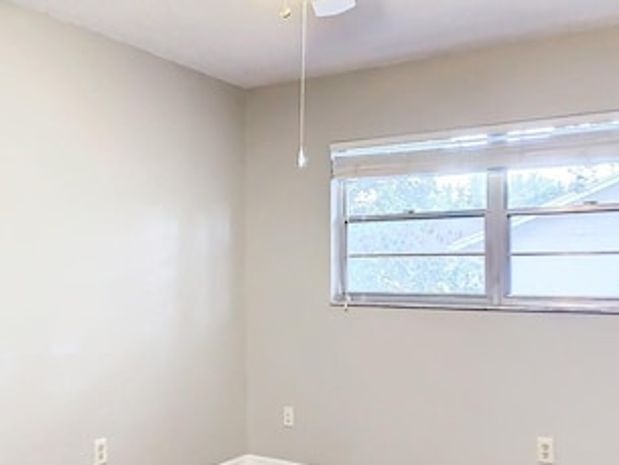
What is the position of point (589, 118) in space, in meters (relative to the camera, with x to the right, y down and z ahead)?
(1.30, -0.52, 3.45)

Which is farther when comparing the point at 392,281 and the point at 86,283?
the point at 392,281

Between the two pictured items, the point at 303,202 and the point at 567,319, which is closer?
the point at 567,319

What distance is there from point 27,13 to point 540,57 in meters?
2.42

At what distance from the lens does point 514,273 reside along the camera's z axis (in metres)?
3.64

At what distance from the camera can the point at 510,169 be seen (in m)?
3.65

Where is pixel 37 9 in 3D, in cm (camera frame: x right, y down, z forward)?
(-119, -97, 300)

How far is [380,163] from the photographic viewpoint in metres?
3.96

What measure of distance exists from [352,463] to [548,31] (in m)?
2.46

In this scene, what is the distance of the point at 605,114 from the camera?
341 cm

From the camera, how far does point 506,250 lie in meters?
3.66

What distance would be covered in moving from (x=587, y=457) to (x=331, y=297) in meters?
1.53

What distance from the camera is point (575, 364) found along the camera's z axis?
3415 mm

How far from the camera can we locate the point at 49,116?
307 centimetres

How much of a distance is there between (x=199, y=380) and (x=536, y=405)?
1.79 metres

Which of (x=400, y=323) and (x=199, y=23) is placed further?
(x=400, y=323)

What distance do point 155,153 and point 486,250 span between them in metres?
1.80

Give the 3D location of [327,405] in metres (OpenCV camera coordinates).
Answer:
(0.10, 1.01, 4.03)

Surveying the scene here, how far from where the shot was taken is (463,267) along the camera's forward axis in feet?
12.4

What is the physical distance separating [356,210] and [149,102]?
4.34ft

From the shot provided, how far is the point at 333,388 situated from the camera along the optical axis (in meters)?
4.01
